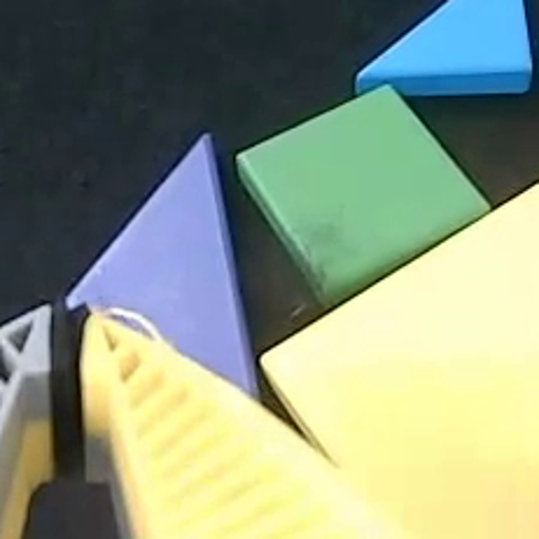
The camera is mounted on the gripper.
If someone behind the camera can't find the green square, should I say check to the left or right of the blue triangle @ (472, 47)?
left
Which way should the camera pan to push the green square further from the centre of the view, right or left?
left
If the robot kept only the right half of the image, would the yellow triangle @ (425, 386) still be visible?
yes
